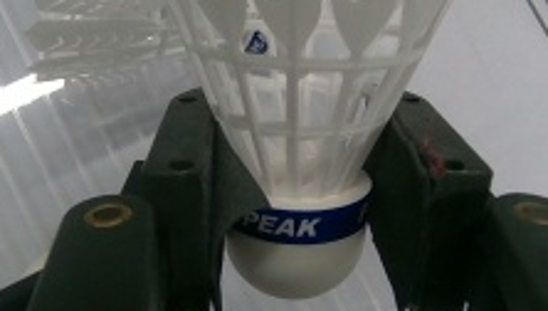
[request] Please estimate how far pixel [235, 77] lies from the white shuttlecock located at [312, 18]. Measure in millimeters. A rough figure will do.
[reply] 15 mm.
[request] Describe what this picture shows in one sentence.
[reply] A white plastic shuttlecock with a blue band around its base is positioned between the dark fingers of a gripper, above a pale surface.
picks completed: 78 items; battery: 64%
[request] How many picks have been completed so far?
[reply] 78 items have been picked so far.
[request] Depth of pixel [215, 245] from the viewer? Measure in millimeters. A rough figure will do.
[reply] 88 mm.
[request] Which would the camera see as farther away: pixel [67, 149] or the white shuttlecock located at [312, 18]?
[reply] Pixel [67, 149].
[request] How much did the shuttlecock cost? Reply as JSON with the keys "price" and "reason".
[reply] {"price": null, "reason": "The photo doesn't show what the shuttlecock cost, so I can't tell."}
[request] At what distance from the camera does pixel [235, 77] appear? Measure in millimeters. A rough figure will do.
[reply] 78 mm.
